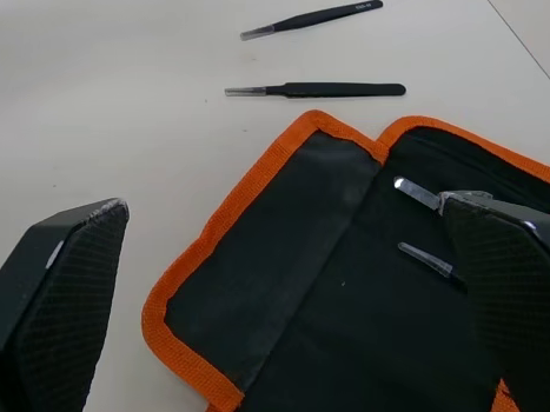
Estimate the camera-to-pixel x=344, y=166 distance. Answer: 237 mm
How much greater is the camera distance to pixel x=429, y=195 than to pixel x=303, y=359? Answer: 45 mm
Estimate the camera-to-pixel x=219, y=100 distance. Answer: 258 mm
